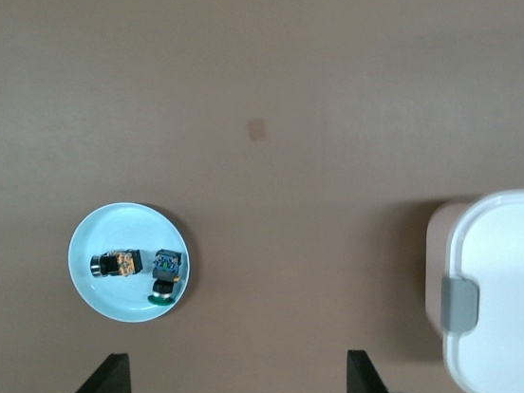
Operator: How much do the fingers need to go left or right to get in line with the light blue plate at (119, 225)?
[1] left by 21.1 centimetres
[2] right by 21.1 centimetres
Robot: 1
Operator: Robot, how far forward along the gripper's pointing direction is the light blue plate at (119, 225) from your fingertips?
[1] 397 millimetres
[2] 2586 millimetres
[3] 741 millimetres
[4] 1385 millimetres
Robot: 1
